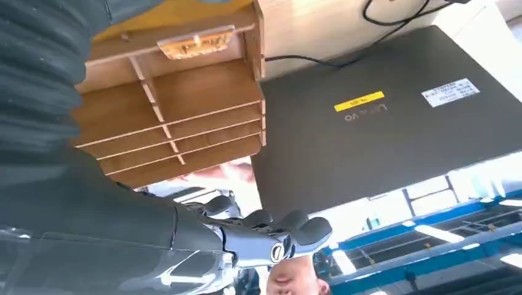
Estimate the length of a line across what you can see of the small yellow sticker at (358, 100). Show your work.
Physical span ≈ 7.7 cm
Edges: (335, 108), (383, 93)
Span in pixels = sqrt((383 - 335)^2 + (108 - 93)^2) = 50 px
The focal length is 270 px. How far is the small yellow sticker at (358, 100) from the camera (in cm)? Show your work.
Distance = focal length * physical span / span in pixels = 270 * 7.7 / 50 = 41.6 cm
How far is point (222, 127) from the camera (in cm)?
29.5
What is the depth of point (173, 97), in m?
0.27
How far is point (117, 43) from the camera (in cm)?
19.9
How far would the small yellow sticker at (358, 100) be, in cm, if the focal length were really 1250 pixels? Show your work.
Distance = focal length * physical span / span in pixels = 1250 * 7.7 / 50 = 192.5 cm
